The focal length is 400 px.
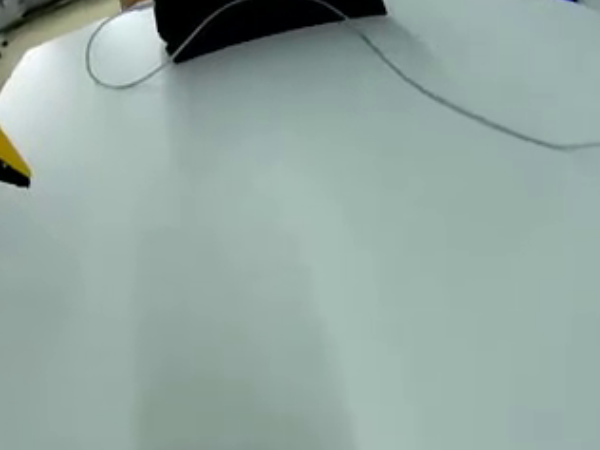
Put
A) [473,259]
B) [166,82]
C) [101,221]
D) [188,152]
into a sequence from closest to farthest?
[473,259] → [101,221] → [188,152] → [166,82]

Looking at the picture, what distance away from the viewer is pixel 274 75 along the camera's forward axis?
0.30 metres

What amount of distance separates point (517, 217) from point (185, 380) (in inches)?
7.77

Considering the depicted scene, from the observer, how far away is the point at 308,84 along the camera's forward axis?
0.29 m

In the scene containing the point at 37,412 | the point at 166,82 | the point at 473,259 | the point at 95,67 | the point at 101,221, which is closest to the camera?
the point at 37,412

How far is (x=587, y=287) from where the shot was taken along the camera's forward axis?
179mm

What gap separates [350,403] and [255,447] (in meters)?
0.04

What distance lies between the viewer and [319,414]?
146 mm

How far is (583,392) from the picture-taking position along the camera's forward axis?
0.473 ft

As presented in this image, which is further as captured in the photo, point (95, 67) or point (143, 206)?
point (95, 67)

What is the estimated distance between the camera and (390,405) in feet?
0.48

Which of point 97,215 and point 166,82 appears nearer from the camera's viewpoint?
point 97,215

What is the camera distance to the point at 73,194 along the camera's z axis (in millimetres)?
232

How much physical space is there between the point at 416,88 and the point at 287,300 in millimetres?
204

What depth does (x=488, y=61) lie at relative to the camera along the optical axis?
32.7 cm

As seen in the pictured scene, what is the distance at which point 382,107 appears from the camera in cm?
27.1

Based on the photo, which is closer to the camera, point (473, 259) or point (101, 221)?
point (473, 259)

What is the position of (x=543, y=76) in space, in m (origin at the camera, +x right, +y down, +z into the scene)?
(0.237, -0.156, 0.320)

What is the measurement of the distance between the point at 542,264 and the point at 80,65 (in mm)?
446

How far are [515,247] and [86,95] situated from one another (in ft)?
1.16

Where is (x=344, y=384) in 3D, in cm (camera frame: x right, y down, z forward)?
(1.9, 6.4, 15.3)

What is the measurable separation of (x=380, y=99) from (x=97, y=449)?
0.902 ft

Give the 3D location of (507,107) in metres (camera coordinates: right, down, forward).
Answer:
(0.164, -0.100, 0.279)
